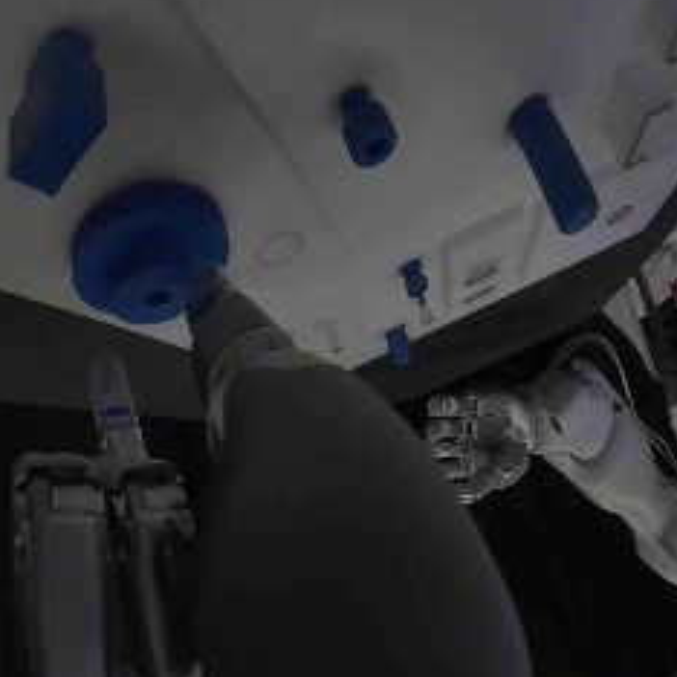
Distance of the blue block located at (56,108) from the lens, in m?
0.059 meters
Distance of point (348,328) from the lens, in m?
0.316 meters
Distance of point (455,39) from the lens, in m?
0.102 meters
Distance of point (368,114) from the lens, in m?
0.104 meters
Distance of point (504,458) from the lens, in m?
0.436 meters
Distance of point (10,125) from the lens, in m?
0.069 meters
